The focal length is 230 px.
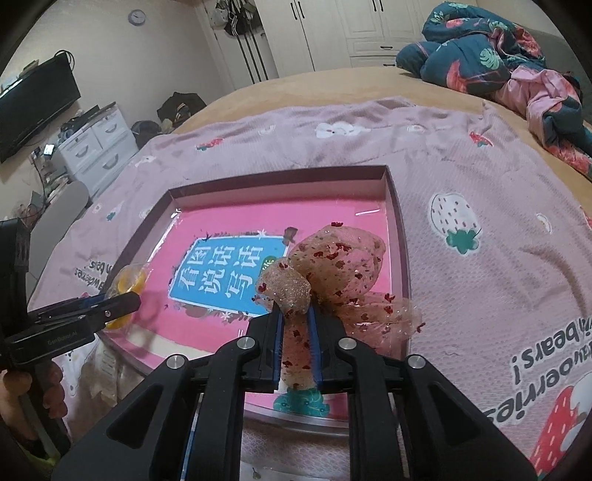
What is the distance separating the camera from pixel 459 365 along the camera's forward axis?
0.106 meters

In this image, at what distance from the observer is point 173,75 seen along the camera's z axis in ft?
5.720

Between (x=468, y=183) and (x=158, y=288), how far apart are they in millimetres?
378

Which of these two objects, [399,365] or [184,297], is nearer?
[399,365]

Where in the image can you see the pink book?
(207, 229)

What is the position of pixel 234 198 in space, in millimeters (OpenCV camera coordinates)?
(-77, -57, 283)

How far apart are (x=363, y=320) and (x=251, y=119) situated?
51.5 cm

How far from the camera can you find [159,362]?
161 mm

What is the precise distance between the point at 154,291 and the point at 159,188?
25.3cm

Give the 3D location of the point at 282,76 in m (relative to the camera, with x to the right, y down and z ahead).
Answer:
(-0.122, -1.817, 1.990)

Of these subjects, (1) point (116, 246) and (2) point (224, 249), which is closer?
(2) point (224, 249)

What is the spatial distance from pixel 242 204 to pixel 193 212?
0.265ft

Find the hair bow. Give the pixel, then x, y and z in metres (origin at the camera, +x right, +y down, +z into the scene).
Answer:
[333,266], at (0.022, 0.013, 0.127)

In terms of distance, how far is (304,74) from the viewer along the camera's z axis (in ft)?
3.739

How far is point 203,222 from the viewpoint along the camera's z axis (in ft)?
0.920

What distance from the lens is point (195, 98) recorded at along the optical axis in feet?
5.824

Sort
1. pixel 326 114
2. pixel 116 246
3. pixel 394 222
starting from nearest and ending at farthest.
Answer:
pixel 394 222, pixel 116 246, pixel 326 114

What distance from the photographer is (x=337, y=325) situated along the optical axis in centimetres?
8.9

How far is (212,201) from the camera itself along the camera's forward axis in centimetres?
29.4
